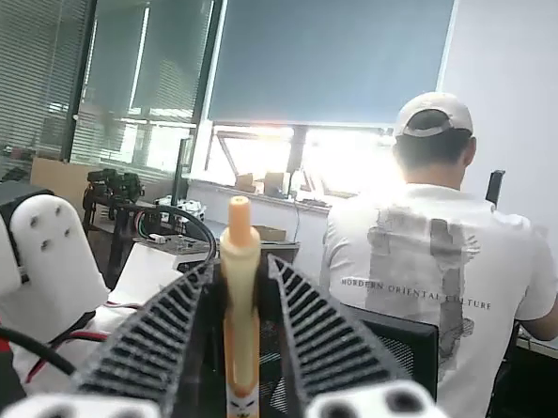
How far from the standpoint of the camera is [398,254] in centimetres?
76.2

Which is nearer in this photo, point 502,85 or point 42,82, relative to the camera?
point 502,85

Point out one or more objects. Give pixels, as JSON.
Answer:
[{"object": "slim orange-yellow pen", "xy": [239, 294]}]

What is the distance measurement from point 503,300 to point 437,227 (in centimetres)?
15.6

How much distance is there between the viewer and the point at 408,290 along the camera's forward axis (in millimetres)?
748

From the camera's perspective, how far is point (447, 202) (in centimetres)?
78.5

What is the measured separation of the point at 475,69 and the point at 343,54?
0.675 meters

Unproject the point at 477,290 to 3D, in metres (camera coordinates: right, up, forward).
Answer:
(0.328, -0.135, 0.713)

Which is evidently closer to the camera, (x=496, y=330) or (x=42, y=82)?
(x=496, y=330)

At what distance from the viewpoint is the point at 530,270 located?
726 millimetres

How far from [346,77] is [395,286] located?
1602mm

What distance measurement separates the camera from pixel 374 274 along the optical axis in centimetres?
78.2

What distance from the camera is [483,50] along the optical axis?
1.711 meters

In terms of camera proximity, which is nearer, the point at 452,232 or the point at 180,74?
the point at 452,232

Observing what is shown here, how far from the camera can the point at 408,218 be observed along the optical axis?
2.524ft

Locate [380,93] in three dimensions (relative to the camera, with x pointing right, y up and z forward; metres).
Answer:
(0.480, 0.545, 2.016)

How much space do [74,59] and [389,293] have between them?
2444mm

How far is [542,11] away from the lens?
5.195ft
